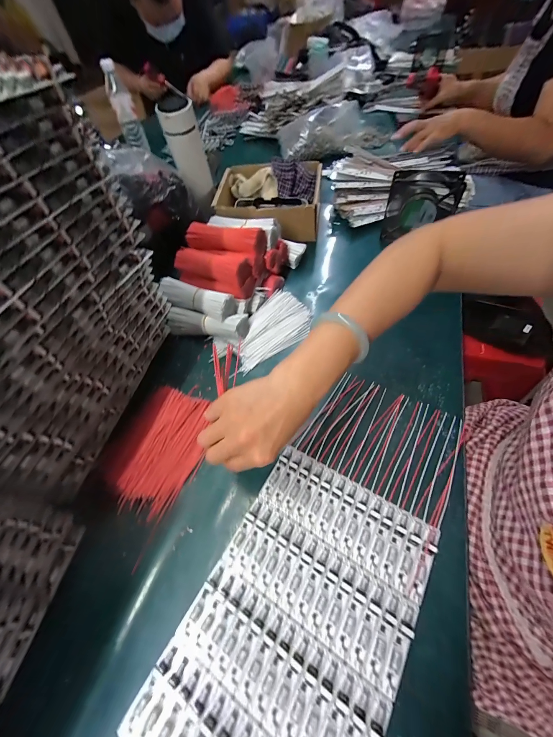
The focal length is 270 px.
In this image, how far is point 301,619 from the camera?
27.4 centimetres

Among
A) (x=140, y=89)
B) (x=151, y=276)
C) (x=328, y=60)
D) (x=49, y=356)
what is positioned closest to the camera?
(x=49, y=356)

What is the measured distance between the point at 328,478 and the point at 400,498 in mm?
85

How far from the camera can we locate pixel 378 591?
0.913ft

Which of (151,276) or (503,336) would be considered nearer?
(151,276)

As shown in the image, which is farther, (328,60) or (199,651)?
(328,60)

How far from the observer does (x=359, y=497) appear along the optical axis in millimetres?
324

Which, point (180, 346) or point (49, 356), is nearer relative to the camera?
point (49, 356)

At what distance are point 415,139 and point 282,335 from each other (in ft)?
2.158

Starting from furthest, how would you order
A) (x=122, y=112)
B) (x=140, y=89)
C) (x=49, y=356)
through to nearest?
(x=140, y=89), (x=122, y=112), (x=49, y=356)

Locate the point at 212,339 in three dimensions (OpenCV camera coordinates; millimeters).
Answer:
(-114, -53, 488)

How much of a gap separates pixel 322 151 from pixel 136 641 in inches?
43.33

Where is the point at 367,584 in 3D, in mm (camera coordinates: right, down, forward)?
(94, 223, 283)

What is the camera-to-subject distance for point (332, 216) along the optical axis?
637 mm

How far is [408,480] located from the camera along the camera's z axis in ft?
1.102

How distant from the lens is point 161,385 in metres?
0.435

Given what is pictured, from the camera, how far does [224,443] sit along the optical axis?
25.7 centimetres

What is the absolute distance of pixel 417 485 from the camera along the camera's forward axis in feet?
1.089

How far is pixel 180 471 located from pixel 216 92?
1.809 m

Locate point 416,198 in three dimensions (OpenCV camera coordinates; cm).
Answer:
(25.4, -30.8, 49.7)

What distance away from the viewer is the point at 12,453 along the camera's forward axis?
27.5 centimetres

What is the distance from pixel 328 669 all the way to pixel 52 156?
531mm

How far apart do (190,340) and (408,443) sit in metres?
0.389
